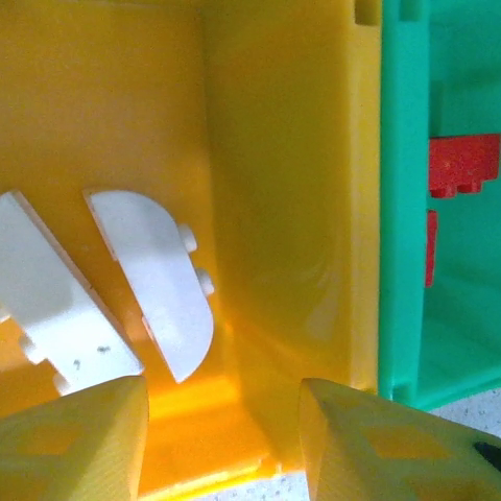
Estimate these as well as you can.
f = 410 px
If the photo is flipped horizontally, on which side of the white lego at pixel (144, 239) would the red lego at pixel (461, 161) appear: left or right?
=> Left
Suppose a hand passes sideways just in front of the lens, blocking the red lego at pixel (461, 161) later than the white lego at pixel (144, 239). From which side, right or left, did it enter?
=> Left
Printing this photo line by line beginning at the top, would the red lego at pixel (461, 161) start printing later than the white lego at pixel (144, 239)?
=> No
